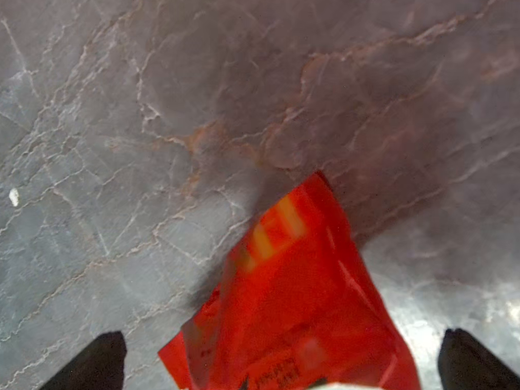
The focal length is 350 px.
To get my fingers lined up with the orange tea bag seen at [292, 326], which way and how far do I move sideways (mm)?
Right 3 mm.
